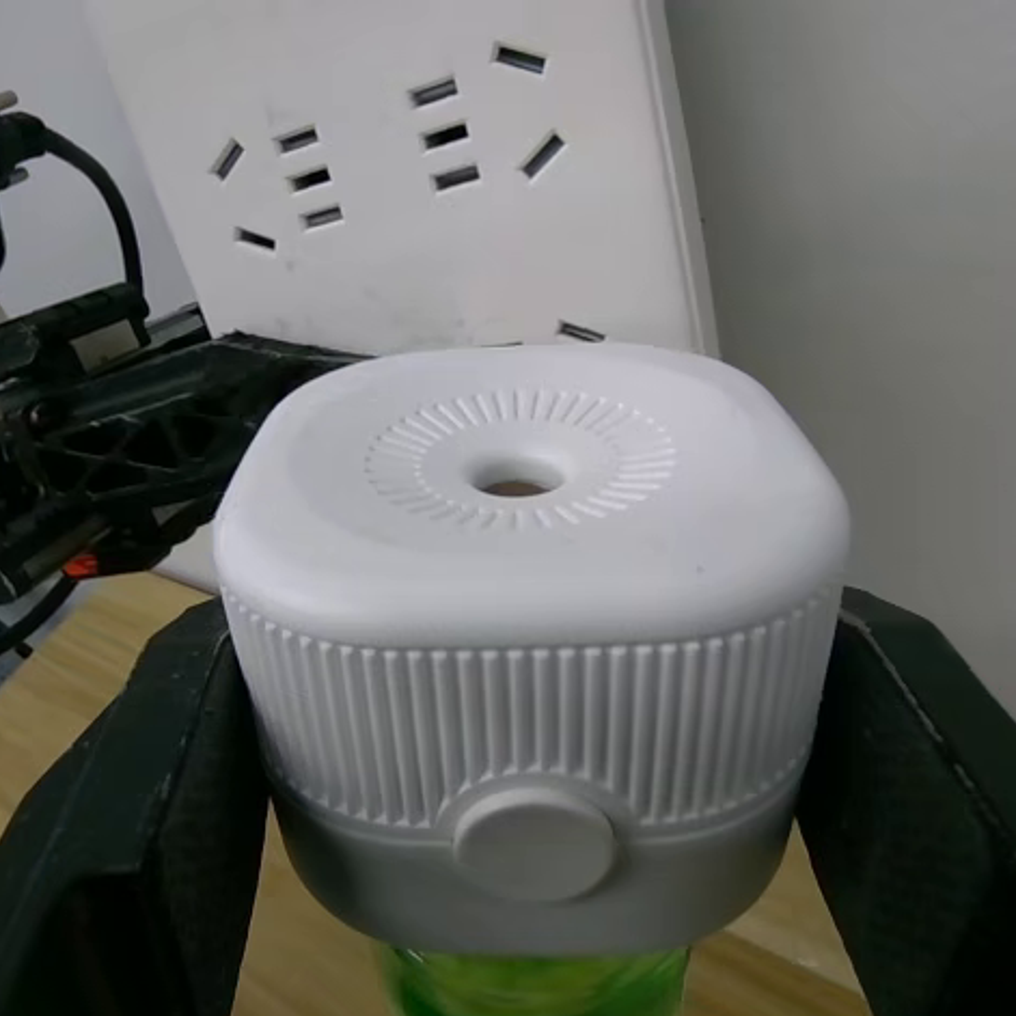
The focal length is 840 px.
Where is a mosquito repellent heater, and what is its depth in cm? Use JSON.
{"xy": [531, 615], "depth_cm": 6.1}
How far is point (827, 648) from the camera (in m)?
0.071
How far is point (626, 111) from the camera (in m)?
0.115
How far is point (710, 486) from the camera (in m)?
0.073
